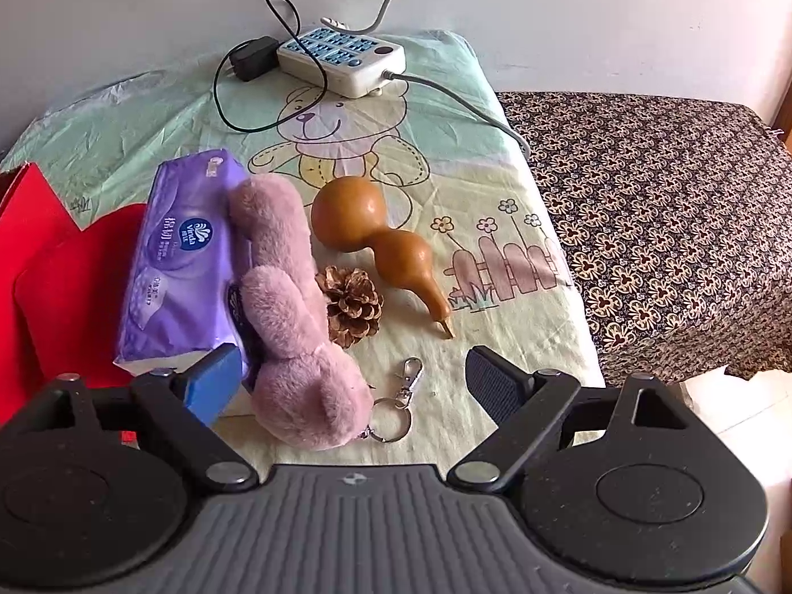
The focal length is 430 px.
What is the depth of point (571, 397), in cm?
7.7
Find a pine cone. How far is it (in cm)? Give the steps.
Location: (353, 311)
Endpoints: (345, 268), (361, 339)
Apparent size = √((361 - 345)² + (339 - 268)²) = 73 px
True size ≈ 4.5 cm
Distance = focal length · true size / apparent size = 430 · 4.5 / 73 = 26.5 cm
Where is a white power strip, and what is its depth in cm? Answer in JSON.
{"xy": [353, 61], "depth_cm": 44.0}
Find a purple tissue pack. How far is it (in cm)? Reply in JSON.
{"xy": [183, 306], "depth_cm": 19.3}
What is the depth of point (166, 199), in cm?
24.2
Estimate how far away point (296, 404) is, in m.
0.19
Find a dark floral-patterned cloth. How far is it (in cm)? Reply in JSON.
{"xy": [679, 208], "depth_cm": 46.4}
